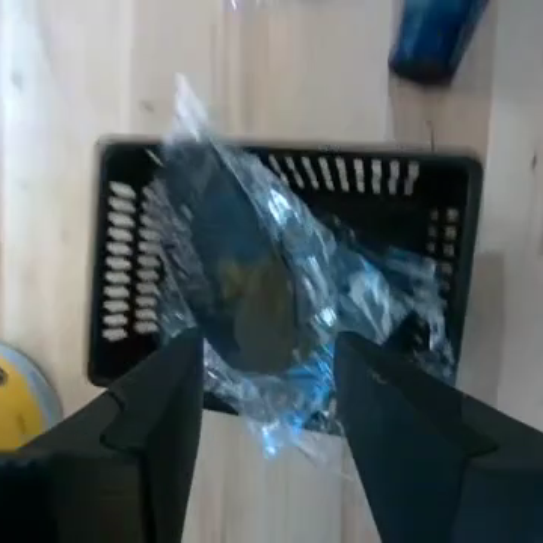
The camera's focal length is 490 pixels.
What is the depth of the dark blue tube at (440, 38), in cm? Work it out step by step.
Physical size ≈ 2.9 cm
Endpoints: (399, 29), (468, 45)
Size in the image = √((468 − 399)² + (45 − 29)²) = 71 px
Distance = focal length × physical size / size in the image = 490 × 2.9 / 71 = 20.0 cm
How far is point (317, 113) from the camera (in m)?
0.24
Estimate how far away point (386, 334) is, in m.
0.18
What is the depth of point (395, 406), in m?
0.07
